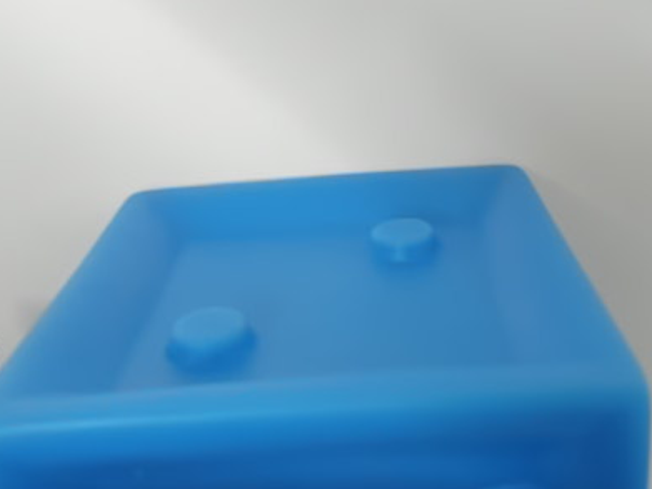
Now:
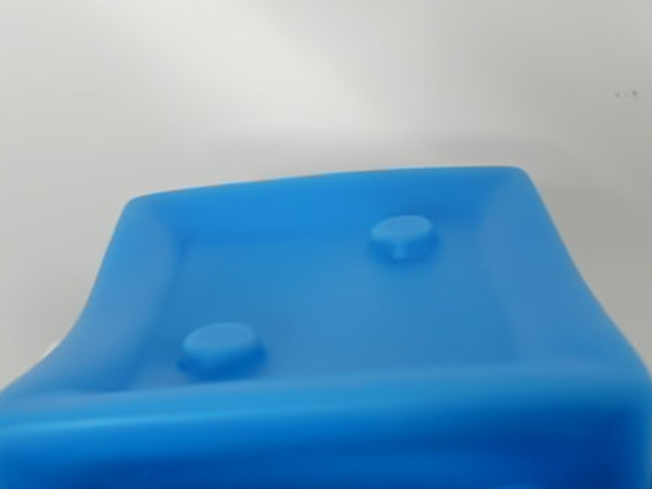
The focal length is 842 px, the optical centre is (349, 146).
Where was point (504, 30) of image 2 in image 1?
[564, 55]
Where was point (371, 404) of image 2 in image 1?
moved
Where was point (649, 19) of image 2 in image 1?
out of view
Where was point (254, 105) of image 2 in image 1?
[244, 150]
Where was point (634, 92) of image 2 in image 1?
out of view
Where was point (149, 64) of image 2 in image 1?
[109, 97]
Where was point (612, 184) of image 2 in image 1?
out of view
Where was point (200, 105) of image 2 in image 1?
[176, 150]
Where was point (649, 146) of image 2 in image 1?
out of view
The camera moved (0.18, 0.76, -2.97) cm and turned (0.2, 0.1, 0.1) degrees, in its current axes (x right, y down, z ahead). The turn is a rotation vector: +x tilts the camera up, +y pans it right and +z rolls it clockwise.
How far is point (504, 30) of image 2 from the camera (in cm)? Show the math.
In image 1: (564, 55)
Lens distortion: small
With the camera's turn undone = (564, 55) rotated by (-0.2, -0.1, -0.1) degrees = (562, 58)
Parallax in x = 562 − 504 = 58 px
Pixels from centre = 562 − 349 = 213 px
Depth = (focal length × move right − pixels from centre × move ahead) ÷ parallax = (842 × 0.18 − 213 × (-2.97)) ÷ 58 = (151.56 − (-632.61)) ÷ 58 = 784.17 ÷ 58 = 13.5 cm
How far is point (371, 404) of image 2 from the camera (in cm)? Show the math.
In image 1: it moved, so can't triangulate
Depth by eye ≈ 7.3 cm
